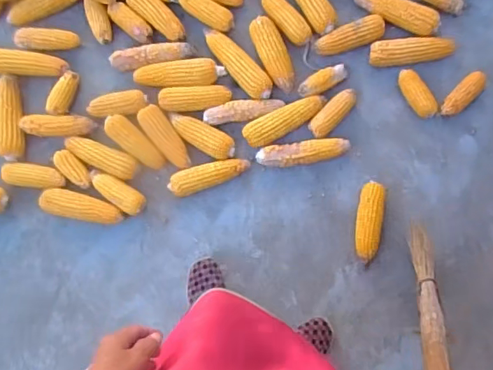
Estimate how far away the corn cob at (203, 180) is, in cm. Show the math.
Opposite edges: (168, 189), (248, 160)
True size ≈ 19.9 cm
Apparent size = √((248 − 168)² + (189 − 160)²) = 85 px
Focal length ≈ 500 px
Depth = focal length × true size / apparent size = 500 × 19.9 / 85 = 117.1 cm
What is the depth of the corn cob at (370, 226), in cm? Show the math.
Opposite edges: (375, 181), (363, 260)
True size ≈ 17.9 cm
Apparent size = √((375 − 363)² + (260 − 181)²) = 80 px
Depth = focal length × true size / apparent size = 500 × 17.9 / 80 = 111.9 cm
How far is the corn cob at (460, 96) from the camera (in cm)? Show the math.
Opposite edges: (484, 72), (441, 115)
True size ≈ 13.7 cm
Apparent size = √((484 − 441)² + (115 − 72)²) = 61 px
Depth = focal length × true size / apparent size = 500 × 13.7 / 61 = 112.3 cm
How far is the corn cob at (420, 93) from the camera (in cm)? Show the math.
Opposite edges: (400, 70), (433, 115)
True size ≈ 12.7 cm
Apparent size = √((433 − 400)² + (115 − 70)²) = 56 px
Depth = focal length × true size / apparent size = 500 × 12.7 / 56 = 113.4 cm
